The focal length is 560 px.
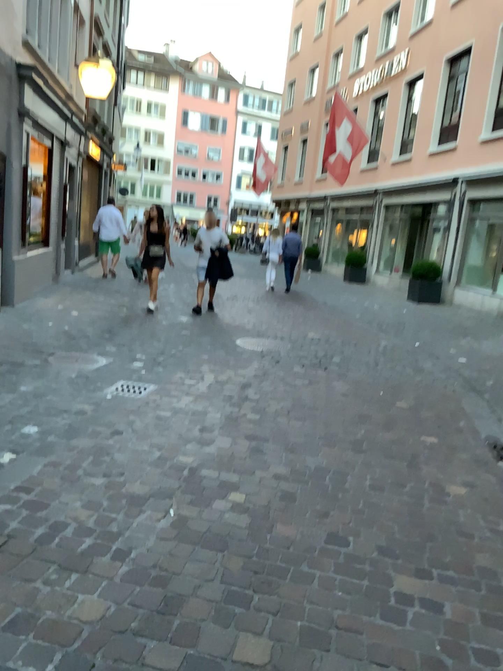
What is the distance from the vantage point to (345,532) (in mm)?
2445

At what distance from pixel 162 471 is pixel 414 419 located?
6.87 ft

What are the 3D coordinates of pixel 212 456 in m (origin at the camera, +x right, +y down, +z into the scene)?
(-0.21, 0.71, 3.12)

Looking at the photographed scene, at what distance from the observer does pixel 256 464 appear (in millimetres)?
3072

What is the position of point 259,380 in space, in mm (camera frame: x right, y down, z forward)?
(75, 445, 4785)

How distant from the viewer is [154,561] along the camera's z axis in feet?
6.87

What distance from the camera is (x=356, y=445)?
350 cm

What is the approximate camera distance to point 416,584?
6.95 ft

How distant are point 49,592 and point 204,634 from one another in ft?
1.78

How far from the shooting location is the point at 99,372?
4.57m

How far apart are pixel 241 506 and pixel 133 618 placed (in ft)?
2.87

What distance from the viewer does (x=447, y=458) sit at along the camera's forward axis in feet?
11.3

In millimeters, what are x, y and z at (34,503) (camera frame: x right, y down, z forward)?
(-940, 760, 2424)

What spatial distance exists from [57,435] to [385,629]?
208 centimetres

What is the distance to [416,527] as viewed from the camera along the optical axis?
257cm

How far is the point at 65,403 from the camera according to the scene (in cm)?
373

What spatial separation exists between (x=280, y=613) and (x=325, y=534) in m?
0.58
